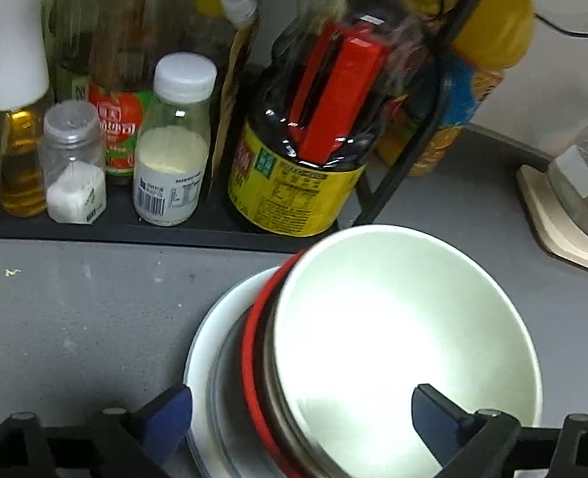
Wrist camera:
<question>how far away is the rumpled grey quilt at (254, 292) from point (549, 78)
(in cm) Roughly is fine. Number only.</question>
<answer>no rumpled grey quilt in this image</answer>
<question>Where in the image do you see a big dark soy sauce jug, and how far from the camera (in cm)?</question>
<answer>(308, 151), 27 cm</answer>
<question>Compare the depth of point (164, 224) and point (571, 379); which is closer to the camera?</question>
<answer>point (164, 224)</answer>
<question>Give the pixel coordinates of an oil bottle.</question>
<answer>(12, 101)</answer>
